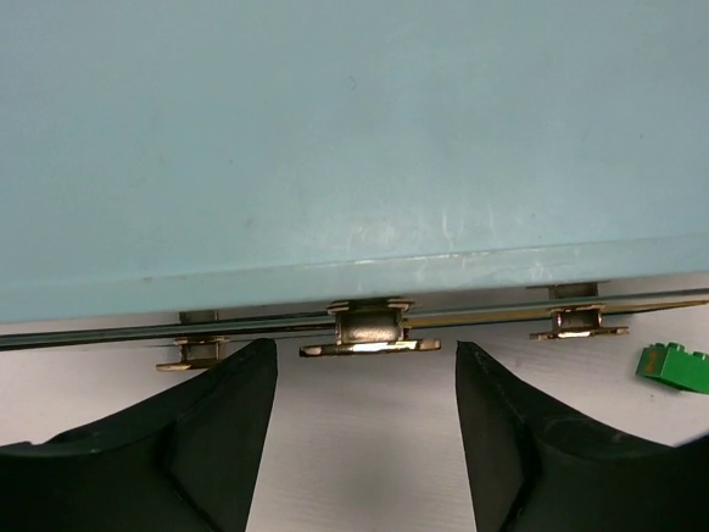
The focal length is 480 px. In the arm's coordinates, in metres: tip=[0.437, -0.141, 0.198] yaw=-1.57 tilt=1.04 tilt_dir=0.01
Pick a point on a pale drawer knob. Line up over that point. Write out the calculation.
Pale drawer knob: pixel (369, 328)
Going straight down, the gripper lands at: (363, 351)
Offset right in the picture ≈ 0.002 m
Offset up in the picture ≈ 0.005 m
Picture right, in the arm's axes = (cos(yaw), sin(yaw)) = (cos(-1.57), sin(-1.57)) = (0.001, -1.000)
Picture up, in the arm's axes = (-sin(yaw), cos(yaw)) = (1.000, 0.001)
Move = offset right × picture right + offset up × picture up = 0.002 × (0.001, -1.000) + 0.005 × (1.000, 0.001) = (0.005, -0.002) m
Target = tip + move = (0.437, -0.141) + (0.005, -0.002) = (0.442, -0.143) m
Length of the move = √(0.005² + (-0.002)²) = 0.005 m
Lined up before the move (within 0.02 m)? 0.005 < 0.02, so yes
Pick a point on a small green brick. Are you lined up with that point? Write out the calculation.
Small green brick: pixel (676, 366)
Going straight down, the gripper lands at: (363, 351)
Offset right in the picture ≈ 0.181 m
Offset up in the picture ≈ -0.003 m
Picture right, in the arm's axes = (cos(yaw), sin(yaw)) = (cos(-1.57), sin(-1.57)) = (0.001, -1.000)
Picture up, in the arm's axes = (-sin(yaw), cos(yaw)) = (1.000, 0.001)
Move = offset right × picture right + offset up × picture up = 0.181 × (0.001, -1.000) + (-0.003) × (1.000, 0.001) = (-0.003, -0.181) m
Target = tip + move = (0.437, -0.141) + (-0.003, -0.181) = (0.434, -0.322) m
Length of the move = √((-0.003)² + (-0.181)²) = 0.181 m
Lined up (within 0.02 m)? 0.181 ≥ 0.02, so no
